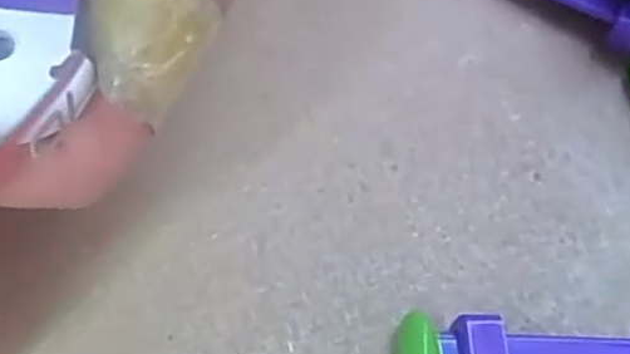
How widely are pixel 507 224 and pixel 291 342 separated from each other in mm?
68

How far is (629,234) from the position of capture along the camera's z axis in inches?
8.33

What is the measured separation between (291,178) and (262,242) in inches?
0.83

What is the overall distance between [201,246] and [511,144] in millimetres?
92

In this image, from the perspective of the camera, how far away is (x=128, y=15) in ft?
0.400

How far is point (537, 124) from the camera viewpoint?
0.733 ft

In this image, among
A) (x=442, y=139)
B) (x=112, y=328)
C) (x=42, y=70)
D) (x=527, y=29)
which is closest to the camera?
(x=42, y=70)

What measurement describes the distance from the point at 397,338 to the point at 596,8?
12.1cm

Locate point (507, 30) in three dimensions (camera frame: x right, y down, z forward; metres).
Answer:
(0.058, -0.044, 0.242)

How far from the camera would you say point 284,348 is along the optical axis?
18.2 cm

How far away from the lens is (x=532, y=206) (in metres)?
0.212

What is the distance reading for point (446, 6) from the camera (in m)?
0.244

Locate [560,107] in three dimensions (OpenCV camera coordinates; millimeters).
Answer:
(71, -20, 229)

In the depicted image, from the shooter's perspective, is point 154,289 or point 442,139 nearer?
point 154,289

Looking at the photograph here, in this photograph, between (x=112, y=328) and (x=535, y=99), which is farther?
(x=535, y=99)

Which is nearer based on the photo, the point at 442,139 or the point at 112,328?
the point at 112,328

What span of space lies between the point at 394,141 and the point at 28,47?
118 millimetres

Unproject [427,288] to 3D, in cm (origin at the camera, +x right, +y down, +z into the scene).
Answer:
(2.9, 2.9, 19.6)

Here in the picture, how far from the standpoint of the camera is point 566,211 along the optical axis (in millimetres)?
212

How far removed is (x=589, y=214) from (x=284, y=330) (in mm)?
91

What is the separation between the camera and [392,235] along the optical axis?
202 millimetres

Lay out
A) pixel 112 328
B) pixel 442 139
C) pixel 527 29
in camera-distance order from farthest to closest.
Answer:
pixel 527 29
pixel 442 139
pixel 112 328

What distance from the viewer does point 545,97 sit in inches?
9.03
